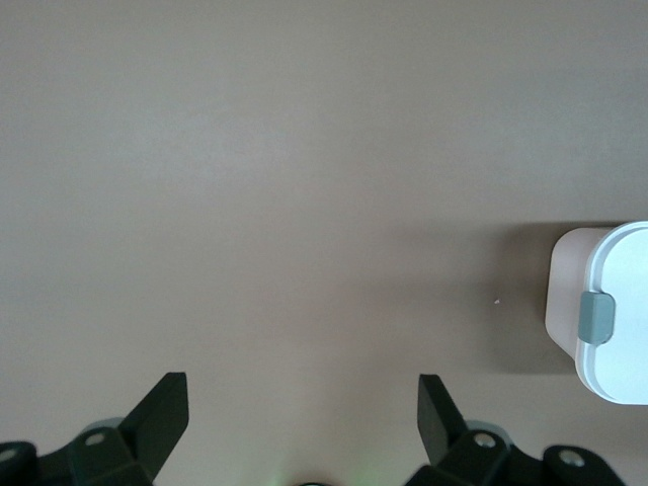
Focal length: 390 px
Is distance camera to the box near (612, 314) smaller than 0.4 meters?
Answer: no
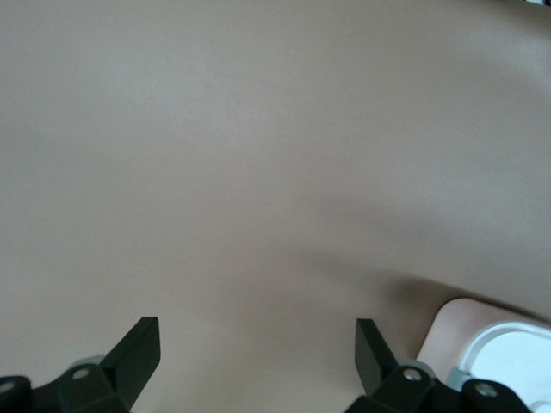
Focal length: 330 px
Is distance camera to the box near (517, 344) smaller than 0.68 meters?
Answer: yes
